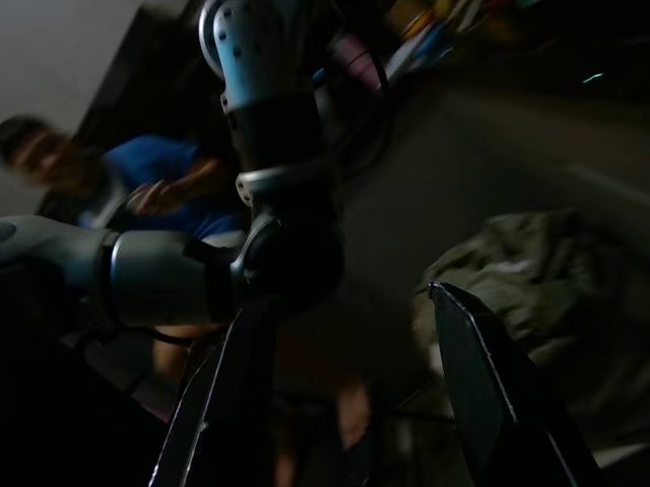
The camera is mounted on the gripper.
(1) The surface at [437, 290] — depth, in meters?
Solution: About 0.112 m
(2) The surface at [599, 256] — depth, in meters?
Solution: About 0.859 m
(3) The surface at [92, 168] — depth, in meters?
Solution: About 1.149 m
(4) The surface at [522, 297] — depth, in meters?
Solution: About 0.828 m
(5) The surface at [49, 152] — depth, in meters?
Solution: About 1.062 m
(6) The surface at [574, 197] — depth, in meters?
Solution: About 0.828 m
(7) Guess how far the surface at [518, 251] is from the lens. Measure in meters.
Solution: About 0.922 m
